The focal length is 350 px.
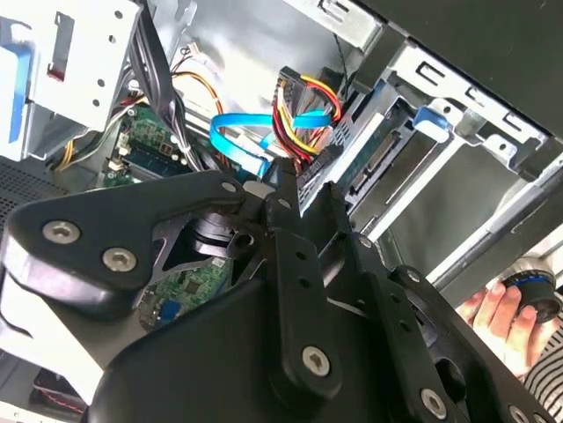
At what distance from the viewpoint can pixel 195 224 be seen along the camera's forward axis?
10.5 centimetres

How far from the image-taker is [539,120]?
144 mm

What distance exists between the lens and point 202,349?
0.062 m

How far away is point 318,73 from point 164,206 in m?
0.251

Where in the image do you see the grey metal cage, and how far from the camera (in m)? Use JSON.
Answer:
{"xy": [88, 45], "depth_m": 0.146}

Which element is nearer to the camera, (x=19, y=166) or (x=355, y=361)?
(x=355, y=361)

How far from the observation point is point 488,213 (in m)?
0.210

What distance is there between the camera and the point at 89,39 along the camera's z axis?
14.4 cm

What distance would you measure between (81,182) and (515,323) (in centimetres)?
47.9

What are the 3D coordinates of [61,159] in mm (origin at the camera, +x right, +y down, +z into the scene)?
(-200, -47, 317)

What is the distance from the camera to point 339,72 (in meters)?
0.298

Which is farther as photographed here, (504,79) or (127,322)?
(504,79)

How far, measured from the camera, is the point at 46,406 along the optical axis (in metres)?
0.310

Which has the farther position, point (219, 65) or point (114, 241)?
point (219, 65)

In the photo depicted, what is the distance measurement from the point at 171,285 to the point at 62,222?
0.380m

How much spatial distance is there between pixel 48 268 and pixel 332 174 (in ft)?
0.501

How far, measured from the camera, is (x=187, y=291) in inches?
16.90

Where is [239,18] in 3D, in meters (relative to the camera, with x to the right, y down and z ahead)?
(-0.032, -0.155, 0.280)
